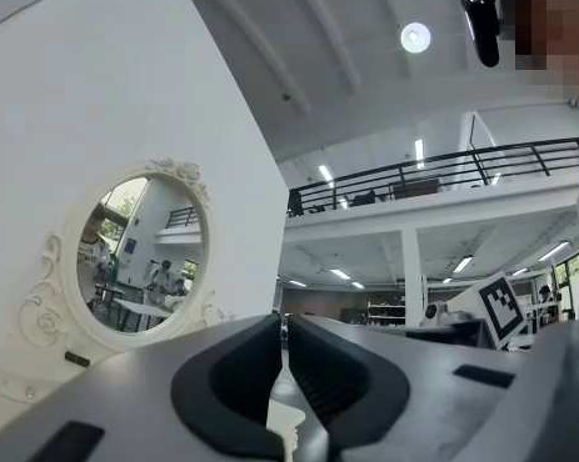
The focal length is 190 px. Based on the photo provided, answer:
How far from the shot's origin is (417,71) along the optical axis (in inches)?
123.10

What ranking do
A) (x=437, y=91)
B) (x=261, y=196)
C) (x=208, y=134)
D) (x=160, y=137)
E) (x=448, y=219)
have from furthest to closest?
1. (x=437, y=91)
2. (x=448, y=219)
3. (x=261, y=196)
4. (x=208, y=134)
5. (x=160, y=137)

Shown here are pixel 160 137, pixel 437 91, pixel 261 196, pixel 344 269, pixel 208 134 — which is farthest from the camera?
pixel 344 269

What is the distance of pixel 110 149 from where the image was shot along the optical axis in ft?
1.439

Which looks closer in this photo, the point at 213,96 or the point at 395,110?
the point at 213,96

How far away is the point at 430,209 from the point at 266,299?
2.549 m

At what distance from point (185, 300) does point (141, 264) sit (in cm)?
22.1

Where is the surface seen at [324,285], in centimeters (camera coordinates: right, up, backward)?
(134.2, -208.7, -707.0)

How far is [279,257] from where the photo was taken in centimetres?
130.6

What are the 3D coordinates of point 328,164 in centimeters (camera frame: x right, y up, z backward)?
(121.7, 207.7, -562.7)

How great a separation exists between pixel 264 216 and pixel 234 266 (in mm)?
408

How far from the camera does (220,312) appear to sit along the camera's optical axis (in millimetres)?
771

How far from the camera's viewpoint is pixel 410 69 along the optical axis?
313.2 centimetres

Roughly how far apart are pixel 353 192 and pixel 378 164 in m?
2.622

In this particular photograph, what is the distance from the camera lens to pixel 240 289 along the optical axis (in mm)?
910

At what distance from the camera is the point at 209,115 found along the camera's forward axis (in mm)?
824

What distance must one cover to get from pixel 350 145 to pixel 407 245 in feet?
11.844

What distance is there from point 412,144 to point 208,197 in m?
5.788

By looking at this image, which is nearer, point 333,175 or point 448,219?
point 448,219

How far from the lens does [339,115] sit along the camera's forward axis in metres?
4.442

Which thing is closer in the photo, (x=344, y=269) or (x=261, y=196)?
(x=261, y=196)

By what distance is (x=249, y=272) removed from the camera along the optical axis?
987 mm

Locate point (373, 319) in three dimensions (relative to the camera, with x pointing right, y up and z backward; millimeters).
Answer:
(2991, -3146, -6162)
